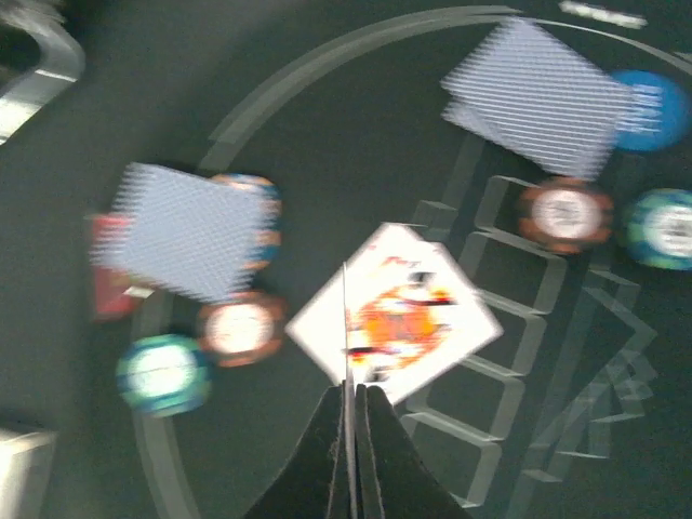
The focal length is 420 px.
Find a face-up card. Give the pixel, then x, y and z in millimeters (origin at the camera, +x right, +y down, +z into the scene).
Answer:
[395, 314], at (30, 29, 234)

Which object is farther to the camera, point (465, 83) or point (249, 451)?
point (465, 83)

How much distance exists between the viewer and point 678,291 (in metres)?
0.220

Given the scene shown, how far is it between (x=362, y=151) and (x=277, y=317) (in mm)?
111

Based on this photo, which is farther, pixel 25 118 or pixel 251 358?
pixel 25 118

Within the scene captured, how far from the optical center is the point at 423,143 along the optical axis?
9.96 inches

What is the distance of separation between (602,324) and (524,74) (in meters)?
0.150

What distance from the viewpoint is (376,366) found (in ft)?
0.756

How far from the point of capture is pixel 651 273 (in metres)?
0.224

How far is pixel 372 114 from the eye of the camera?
261mm

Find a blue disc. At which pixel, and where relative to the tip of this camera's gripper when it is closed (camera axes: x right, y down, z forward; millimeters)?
(646, 108), offset (170, -119, 141)

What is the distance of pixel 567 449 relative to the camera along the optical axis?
213 millimetres

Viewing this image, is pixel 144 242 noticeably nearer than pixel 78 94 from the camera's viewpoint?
Yes

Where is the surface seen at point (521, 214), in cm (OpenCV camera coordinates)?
(10.2, -2.6, 23.8)

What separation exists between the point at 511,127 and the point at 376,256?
0.109 meters

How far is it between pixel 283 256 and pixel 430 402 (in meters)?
0.116

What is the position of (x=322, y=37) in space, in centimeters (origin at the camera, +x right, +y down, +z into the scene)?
(-1.2, -14.6, 27.5)

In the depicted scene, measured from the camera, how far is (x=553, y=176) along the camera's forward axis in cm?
23.9

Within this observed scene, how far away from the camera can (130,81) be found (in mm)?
289
